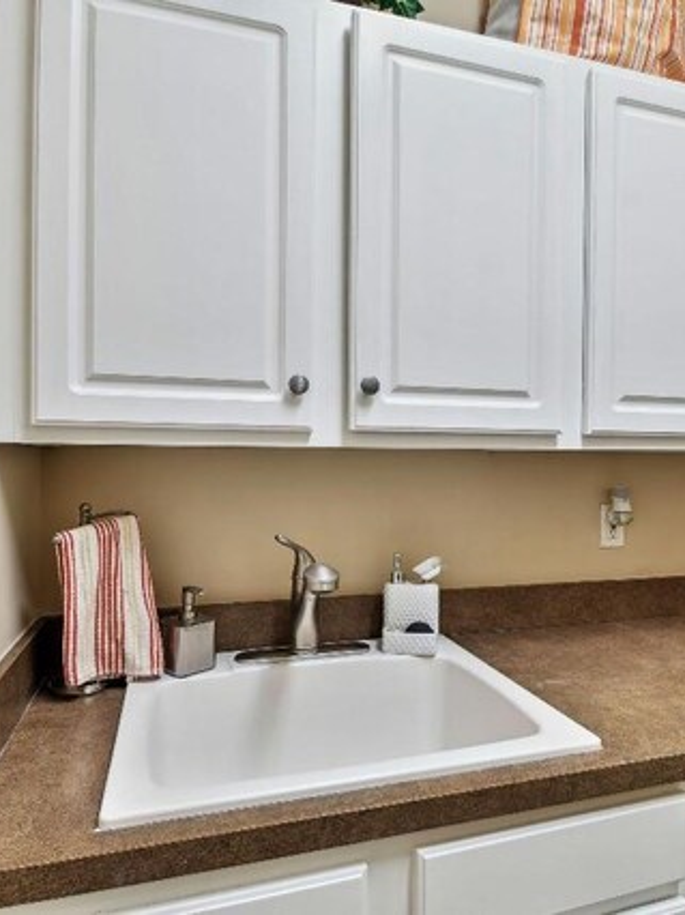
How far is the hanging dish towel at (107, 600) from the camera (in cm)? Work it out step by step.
Edges: (97, 518), (116, 679)
True size ~ 27.7 cm
Apparent size = sqrt((116 - 97)**2 + (679 - 518)**2) = 162 px
Focal length ~ 680 px
Distance = focal length * true size / apparent size = 680 * 27.7 / 162 = 116.3 cm
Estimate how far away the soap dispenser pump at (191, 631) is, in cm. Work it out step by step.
Edges: (189, 585), (191, 676)
True size ~ 16.5 cm
Apparent size = sqrt((191 - 189)**2 + (676 - 585)**2) = 91 px
Distance = focal length * true size / apparent size = 680 * 16.5 / 91 = 123.3 cm
